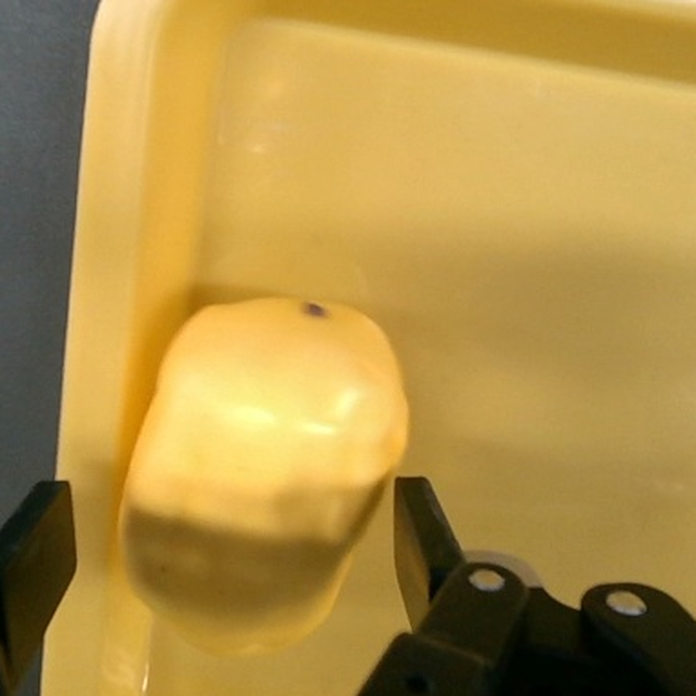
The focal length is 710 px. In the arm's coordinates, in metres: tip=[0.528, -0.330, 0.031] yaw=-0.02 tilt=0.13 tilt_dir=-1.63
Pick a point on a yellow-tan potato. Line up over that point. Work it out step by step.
Yellow-tan potato: at (265, 463)
Going straight down, the gripper lands at: (234, 537)
Gap right in the image: about 0.008 m
Gap up in the image: about 0.021 m
Image right, in the arm's axes = (cos(yaw), sin(yaw)) = (cos(-0.02), sin(-0.02)) = (1.000, -0.020)
Image up, in the arm's axes = (-sin(yaw), cos(yaw)) = (0.020, 1.000)
Move = gap right * image right + gap up * image up = 0.008 * (1.000, -0.020) + 0.021 * (0.020, 1.000) = (0.008, 0.021) m
Target = tip + move = (0.528, -0.330) + (0.008, 0.021) = (0.536, -0.309) m
Distance to move = sqrt(0.008^2 + 0.021^2) = 0.022 m
Lined up to begin with (within 0.02 m)? 0.022 >= 0.02, so no
